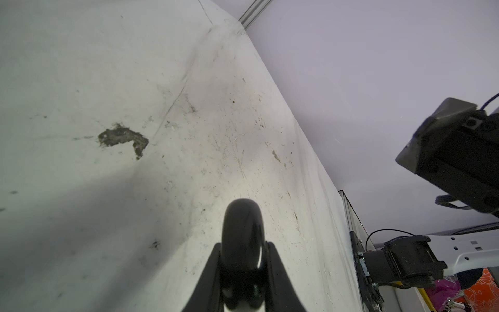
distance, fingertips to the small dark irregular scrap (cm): 11.2
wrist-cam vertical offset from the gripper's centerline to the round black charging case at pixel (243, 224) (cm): 2.6 up
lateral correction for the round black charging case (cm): 0.1 left
